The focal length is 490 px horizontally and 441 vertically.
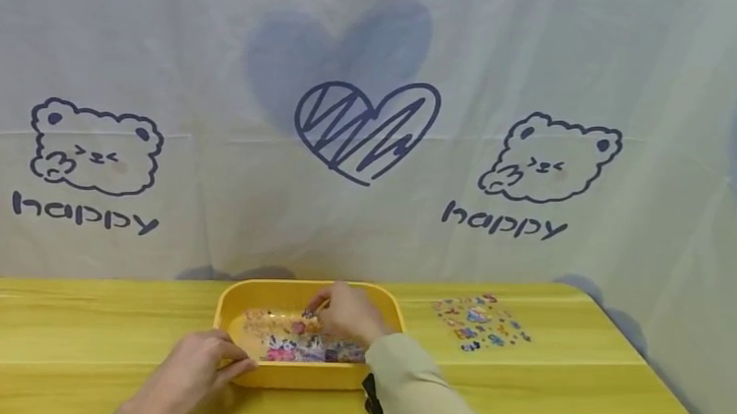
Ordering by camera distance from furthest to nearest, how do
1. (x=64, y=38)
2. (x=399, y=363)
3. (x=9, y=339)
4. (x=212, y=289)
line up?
(x=212, y=289) > (x=9, y=339) > (x=64, y=38) > (x=399, y=363)

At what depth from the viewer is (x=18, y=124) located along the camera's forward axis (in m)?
0.576

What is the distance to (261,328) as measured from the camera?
0.686m

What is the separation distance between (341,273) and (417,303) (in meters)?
0.129

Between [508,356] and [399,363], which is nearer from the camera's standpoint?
[399,363]

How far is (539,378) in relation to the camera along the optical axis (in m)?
0.697

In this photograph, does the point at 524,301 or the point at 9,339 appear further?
the point at 524,301

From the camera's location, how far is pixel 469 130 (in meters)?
0.680

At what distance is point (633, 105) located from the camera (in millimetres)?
701

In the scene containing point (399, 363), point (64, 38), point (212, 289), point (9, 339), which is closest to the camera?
point (399, 363)

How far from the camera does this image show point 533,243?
2.726 feet

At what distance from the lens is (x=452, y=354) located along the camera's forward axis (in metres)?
0.712

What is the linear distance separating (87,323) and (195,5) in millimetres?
505

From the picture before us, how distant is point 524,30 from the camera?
1.985 ft

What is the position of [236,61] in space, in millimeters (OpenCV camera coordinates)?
(-155, -189, 558)

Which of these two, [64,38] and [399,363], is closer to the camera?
[399,363]

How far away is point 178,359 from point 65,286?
1.200 feet

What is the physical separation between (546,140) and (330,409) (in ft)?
1.577

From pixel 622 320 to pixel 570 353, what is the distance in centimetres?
11.9

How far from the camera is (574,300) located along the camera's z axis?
2.833 feet

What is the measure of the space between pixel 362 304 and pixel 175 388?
22.8 cm

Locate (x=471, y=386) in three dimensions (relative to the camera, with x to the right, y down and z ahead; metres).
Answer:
(0.126, 0.250, 0.662)

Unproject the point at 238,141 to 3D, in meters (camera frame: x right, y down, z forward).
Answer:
(-0.171, -0.096, 0.629)
